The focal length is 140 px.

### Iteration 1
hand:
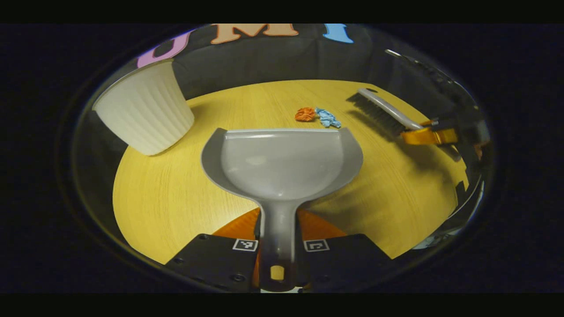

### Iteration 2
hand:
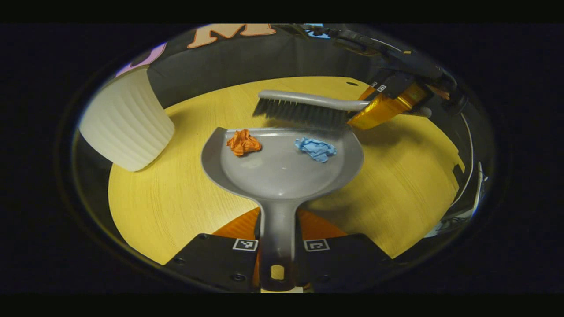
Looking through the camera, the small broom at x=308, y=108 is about 19.0 centimetres away.
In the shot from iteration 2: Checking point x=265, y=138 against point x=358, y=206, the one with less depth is point x=358, y=206.
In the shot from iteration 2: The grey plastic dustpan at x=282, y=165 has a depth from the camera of 19.0 centimetres.
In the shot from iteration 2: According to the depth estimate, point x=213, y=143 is 18.7 centimetres from the camera.
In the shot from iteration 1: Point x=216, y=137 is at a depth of 19.3 centimetres.
